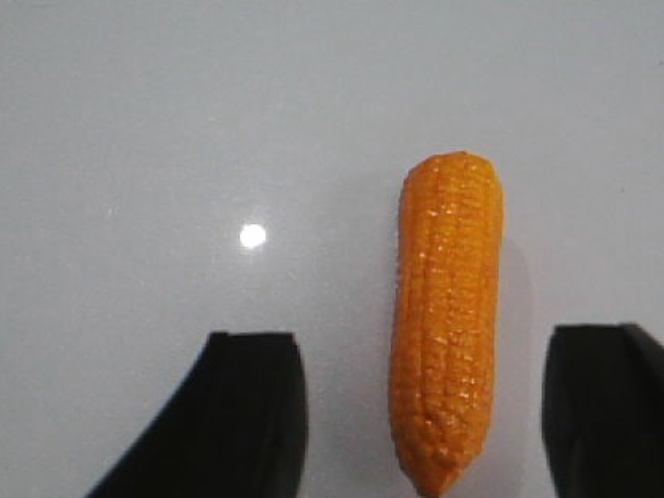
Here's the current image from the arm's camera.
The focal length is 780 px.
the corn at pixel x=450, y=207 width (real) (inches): 1.4
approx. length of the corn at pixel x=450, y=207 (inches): 5.3
